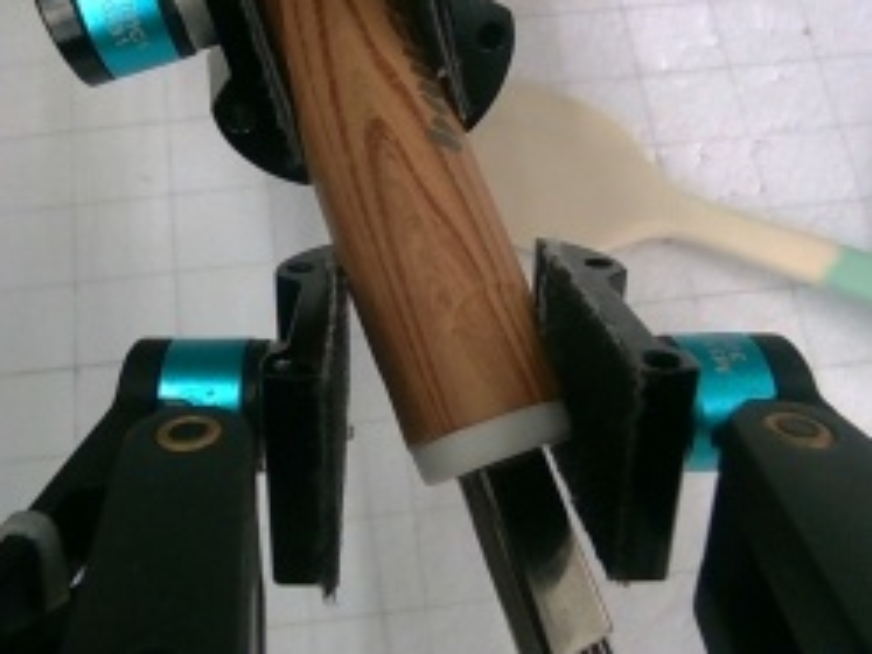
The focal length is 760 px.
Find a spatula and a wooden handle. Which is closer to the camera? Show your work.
Spatula: at (579, 183), depth ≈ 17.7 cm
Wooden handle: at (418, 232), depth ≈ 8.4 cm
Compare the depths: 8.4 < 17.7
Closer: wooden handle
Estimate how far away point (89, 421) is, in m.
0.168
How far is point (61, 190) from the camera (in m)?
0.183
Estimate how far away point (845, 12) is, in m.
0.198
